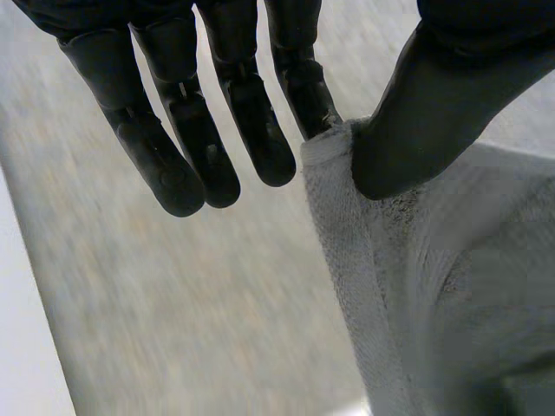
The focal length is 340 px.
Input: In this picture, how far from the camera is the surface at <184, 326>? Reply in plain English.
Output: Looks like 55.2 cm.
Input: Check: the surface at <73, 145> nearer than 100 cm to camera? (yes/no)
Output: yes
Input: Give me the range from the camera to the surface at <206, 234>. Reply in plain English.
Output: Estimated at 58.4 cm.
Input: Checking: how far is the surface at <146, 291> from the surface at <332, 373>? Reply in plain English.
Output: It's about 33.7 cm.
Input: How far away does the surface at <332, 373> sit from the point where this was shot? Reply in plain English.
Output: Close to 56.3 cm.
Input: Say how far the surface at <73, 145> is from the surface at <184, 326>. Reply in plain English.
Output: My estimate is 36.7 cm.
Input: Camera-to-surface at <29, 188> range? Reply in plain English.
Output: 56.7 cm, roughly.
